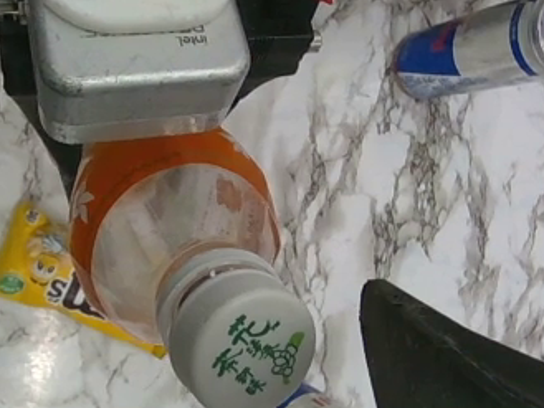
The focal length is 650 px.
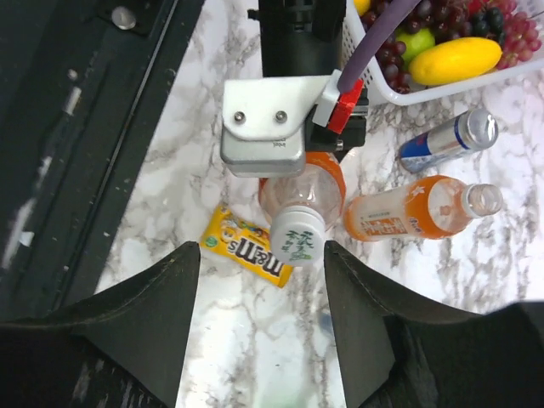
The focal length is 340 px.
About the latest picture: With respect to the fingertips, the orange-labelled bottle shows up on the right side of the frame.
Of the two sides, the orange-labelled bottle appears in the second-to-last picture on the left.
